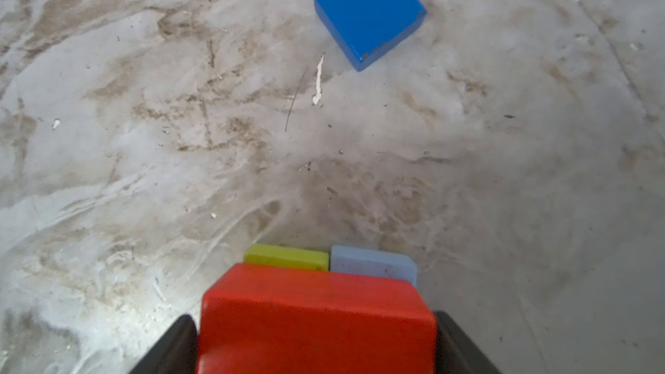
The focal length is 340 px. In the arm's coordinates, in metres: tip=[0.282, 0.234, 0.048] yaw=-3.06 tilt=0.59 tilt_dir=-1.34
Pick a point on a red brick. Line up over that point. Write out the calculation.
Red brick: at (315, 361)
Where the gripper would land: (308, 331)
Error right in the picture ≈ 0.003 m
Error up in the picture ≈ -0.001 m
Picture right, in the arm's axes = (cos(yaw), sin(yaw)) = (cos(-3.06), sin(-3.06)) = (-0.997, -0.082)
Picture up, in the arm's axes = (-sin(yaw), cos(yaw)) = (0.082, -0.997)
Move = error right · picture right + error up · picture up = 0.003 · (-0.997, -0.082) + (-0.001) · (0.082, -0.997) = (-0.003, 0.001) m
Target = tip + move = (0.282, 0.234) + (-0.003, 0.001) = (0.279, 0.235) m
Length of the move = √((-0.003)² + 0.001²) = 0.003 m
Lined up before the move (within 0.02 m)? 0.003 < 0.02, so yes
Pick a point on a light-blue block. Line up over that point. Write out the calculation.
Light-blue block: at (375, 263)
Where the gripper would land: (308, 331)
Error right in the picture ≈ 0.021 m
Error up in the picture ≈ 0.013 m
Picture right, in the arm's axes = (cos(yaw), sin(yaw)) = (cos(-3.06), sin(-3.06)) = (-0.997, -0.082)
Picture up, in the arm's axes = (-sin(yaw), cos(yaw)) = (0.082, -0.997)
Move = error right · picture right + error up · picture up = 0.021 · (-0.997, -0.082) + 0.013 · (0.082, -0.997) = (-0.020, -0.015) m
Target = tip + move = (0.282, 0.234) + (-0.020, -0.015) = (0.262, 0.219) m
Length of the move = √((-0.020)² + (-0.015)²) = 0.025 m
Lined up before the move (within 0.02 m)? 0.025 ≥ 0.02, so no
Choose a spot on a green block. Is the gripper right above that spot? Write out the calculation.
Green block: at (286, 257)
Where the gripper would land: (308, 331)
Error right in the picture ≈ -0.010 m
Error up in the picture ≈ 0.015 m
Picture right, in the arm's axes = (cos(yaw), sin(yaw)) = (cos(-3.06), sin(-3.06)) = (-0.997, -0.082)
Picture up, in the arm's axes = (-sin(yaw), cos(yaw)) = (0.082, -0.997)
Move = error right · picture right + error up · picture up = -0.010 · (-0.997, -0.082) + 0.015 · (0.082, -0.997) = (0.011, -0.014) m
Target = tip + move = (0.282, 0.234) + (0.011, -0.014) = (0.293, 0.220) m
Length of the move = √(0.011² + (-0.014)²) = 0.018 m
Lined up (within 0.02 m)? 0.018 < 0.02, so yes
